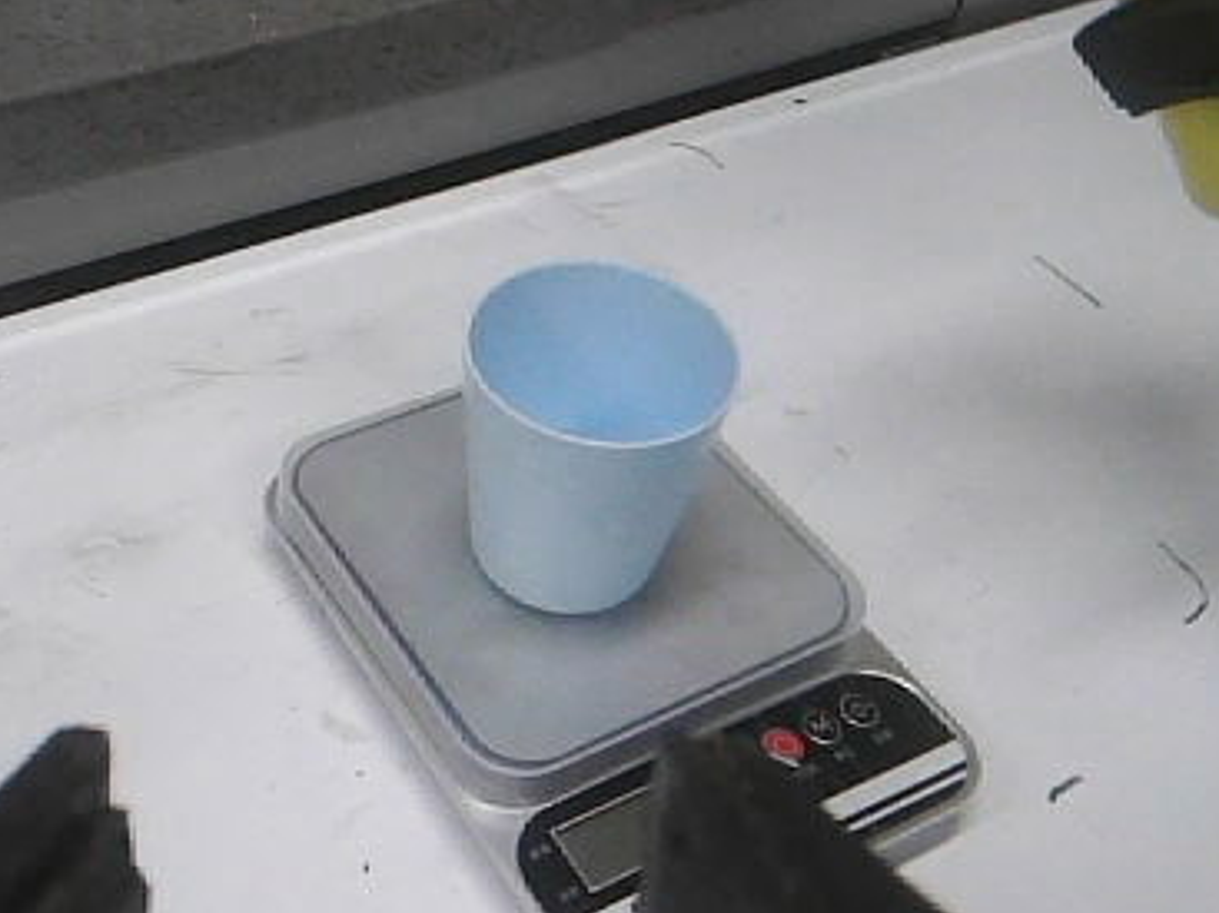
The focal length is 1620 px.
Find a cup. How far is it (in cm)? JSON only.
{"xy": [602, 373], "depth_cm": 47.8}
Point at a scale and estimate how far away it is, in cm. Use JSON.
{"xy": [536, 715], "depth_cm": 45.2}
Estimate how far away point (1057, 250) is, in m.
0.67
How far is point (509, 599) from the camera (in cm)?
47.9
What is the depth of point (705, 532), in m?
0.51
